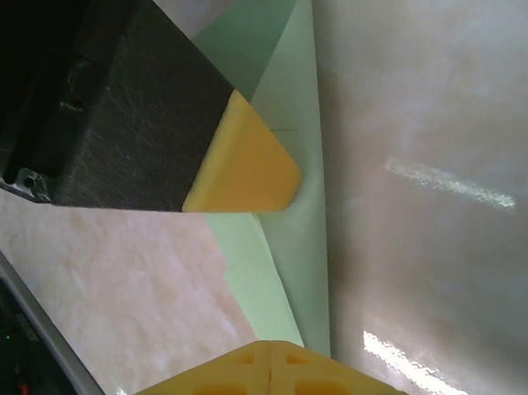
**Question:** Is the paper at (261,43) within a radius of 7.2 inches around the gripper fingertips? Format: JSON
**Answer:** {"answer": true}

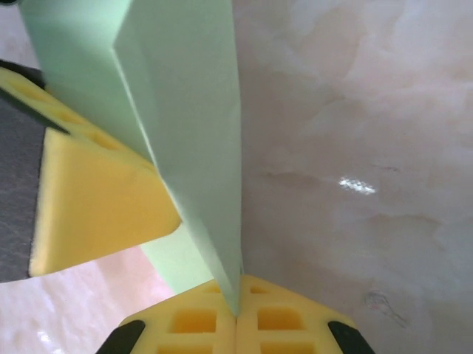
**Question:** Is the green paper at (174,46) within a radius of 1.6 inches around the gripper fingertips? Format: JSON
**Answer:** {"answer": false}

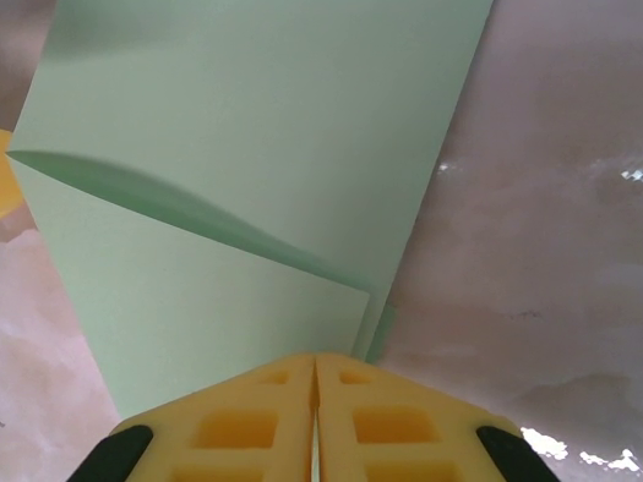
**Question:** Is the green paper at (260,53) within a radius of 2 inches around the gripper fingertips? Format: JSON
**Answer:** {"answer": false}

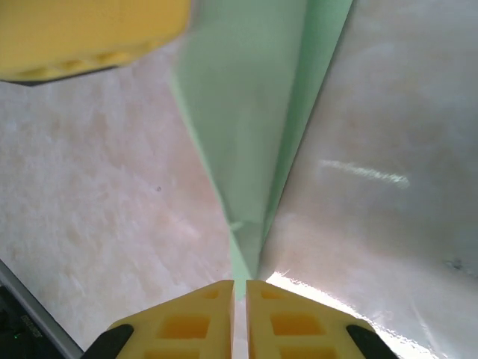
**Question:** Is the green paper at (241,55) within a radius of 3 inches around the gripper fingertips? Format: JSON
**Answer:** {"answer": false}

